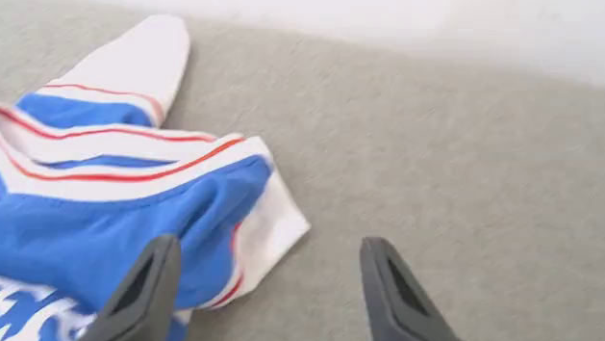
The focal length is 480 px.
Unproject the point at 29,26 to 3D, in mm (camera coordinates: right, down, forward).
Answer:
(-237, -125, 400)

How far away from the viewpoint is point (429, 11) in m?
0.500

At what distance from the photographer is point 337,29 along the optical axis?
546mm

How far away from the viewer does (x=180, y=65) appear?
35.0 centimetres

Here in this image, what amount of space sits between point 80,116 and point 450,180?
23.5 cm

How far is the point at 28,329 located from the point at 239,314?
106 mm

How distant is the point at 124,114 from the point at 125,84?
0.033m

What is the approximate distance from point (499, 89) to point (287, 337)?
0.248 m

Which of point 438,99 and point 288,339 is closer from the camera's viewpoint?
point 288,339

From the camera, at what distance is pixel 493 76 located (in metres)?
0.381

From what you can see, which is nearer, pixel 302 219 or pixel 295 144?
pixel 302 219

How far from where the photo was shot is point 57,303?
0.597 feet

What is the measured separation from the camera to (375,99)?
0.354 m

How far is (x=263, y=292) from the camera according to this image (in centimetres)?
25.5

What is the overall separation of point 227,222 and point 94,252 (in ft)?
0.194

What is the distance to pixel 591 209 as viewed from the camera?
0.996 ft

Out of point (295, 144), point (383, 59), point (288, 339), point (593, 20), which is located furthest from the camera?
point (593, 20)

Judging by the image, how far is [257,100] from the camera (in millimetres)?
345

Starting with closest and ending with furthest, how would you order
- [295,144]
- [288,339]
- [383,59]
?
[288,339]
[295,144]
[383,59]

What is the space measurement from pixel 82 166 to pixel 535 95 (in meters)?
0.319

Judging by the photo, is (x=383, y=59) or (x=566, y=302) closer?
(x=566, y=302)

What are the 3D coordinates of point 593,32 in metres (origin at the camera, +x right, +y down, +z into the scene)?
(0.277, -0.131, 0.474)

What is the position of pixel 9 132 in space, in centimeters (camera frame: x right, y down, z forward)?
(-17.9, -2.3, 27.9)
